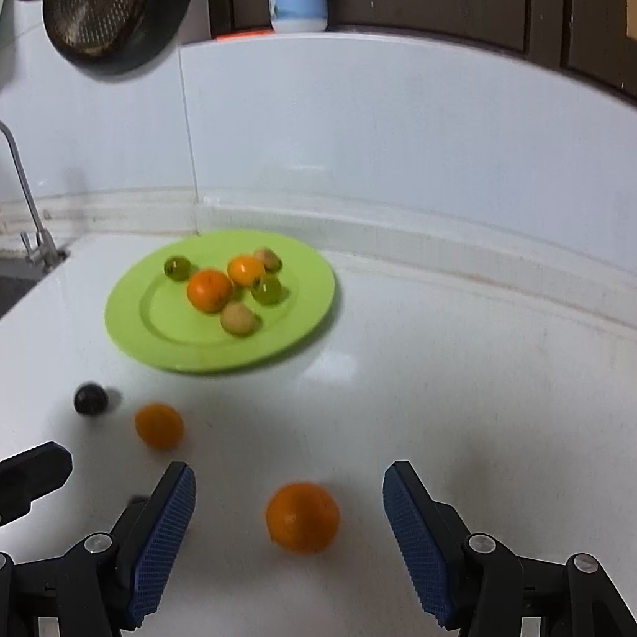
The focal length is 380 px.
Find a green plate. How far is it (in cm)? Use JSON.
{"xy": [151, 320], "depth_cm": 34.2}
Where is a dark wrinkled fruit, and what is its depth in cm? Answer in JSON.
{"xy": [92, 398], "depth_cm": 26.1}
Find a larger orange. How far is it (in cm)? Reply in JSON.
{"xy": [302, 513], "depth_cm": 18.5}
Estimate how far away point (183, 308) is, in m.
0.355
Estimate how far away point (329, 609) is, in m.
0.178
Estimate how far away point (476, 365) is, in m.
0.300
